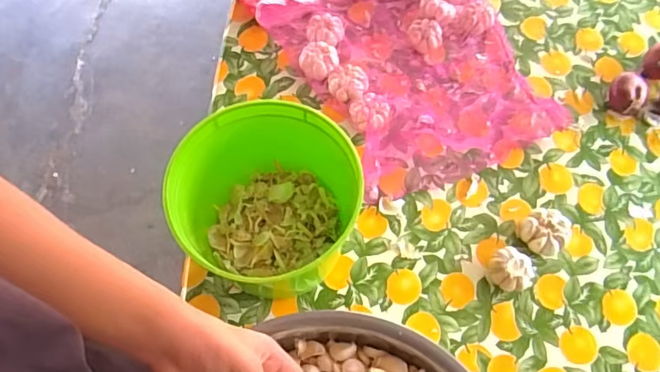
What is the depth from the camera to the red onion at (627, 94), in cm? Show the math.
Edge pixels: (627, 71), (627, 116)
Real size across the view ~ 6.7 cm
Size in pixels = 116 - 71 = 45 px
Focal length ~ 520 px
Depth = focal length * real size / size in pixels = 520 * 6.7 / 45 = 77.4 cm
